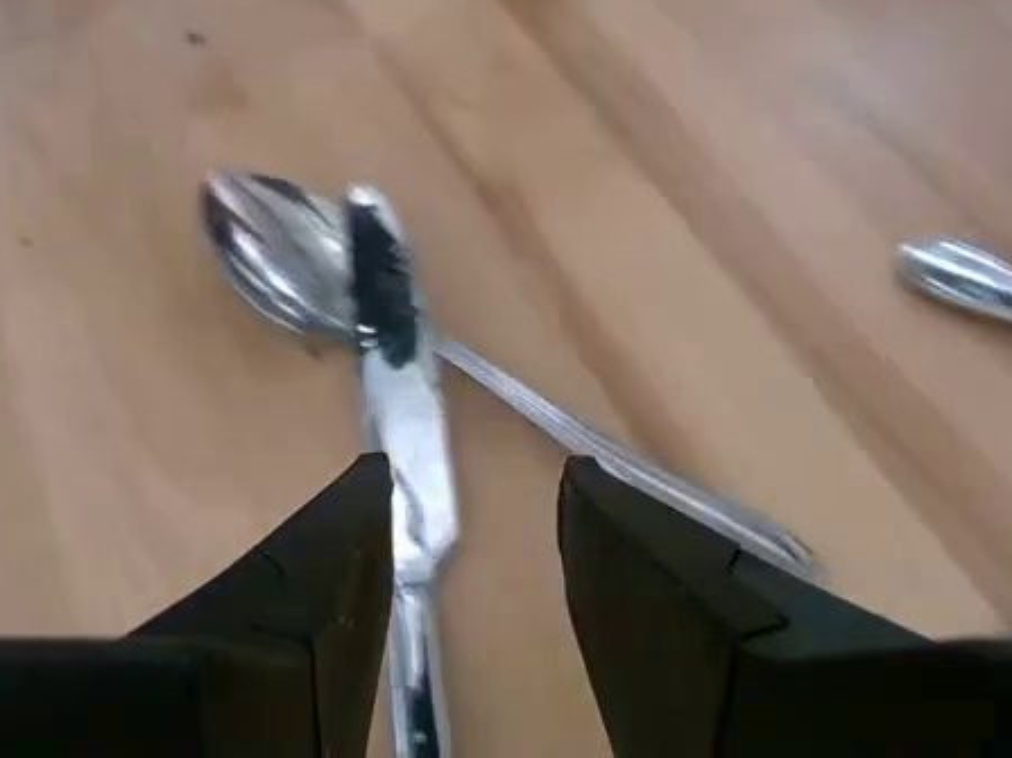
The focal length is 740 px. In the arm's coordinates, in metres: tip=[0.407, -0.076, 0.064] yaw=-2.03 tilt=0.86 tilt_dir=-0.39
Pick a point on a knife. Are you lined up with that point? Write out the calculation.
Knife: pixel (408, 428)
Spot straight below the gripper: (489, 587)
Offset right in the image ~ -0.018 m
Offset up in the image ~ 0.035 m
Image right, in the arm's axes = (cos(yaw), sin(yaw)) = (cos(-2.03), sin(-2.03)) = (-0.443, -0.896)
Image up, in the arm's axes = (-sin(yaw), cos(yaw)) = (0.896, -0.443)
Move = offset right * image right + offset up * image up = -0.018 * (-0.443, -0.896) + 0.035 * (0.896, -0.443) = (0.039, 0.001) m
New position = tip + move = (0.407, -0.076) + (0.039, 0.001) = (0.446, -0.075) m
Length of the move = sqrt(0.039**2 + 0.001**2) = 0.039 m
Lined up (within 0.02 m)? 0.039 >= 0.02, so no
